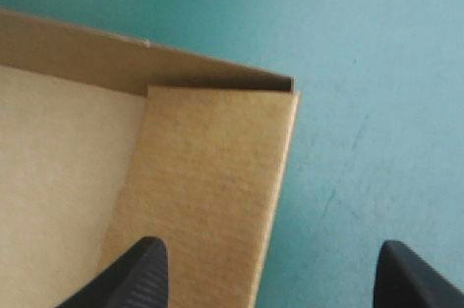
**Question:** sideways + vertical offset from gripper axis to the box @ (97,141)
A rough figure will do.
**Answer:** 10 centimetres left, 3 centimetres down

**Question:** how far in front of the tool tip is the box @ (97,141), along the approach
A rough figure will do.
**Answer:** 17 centimetres

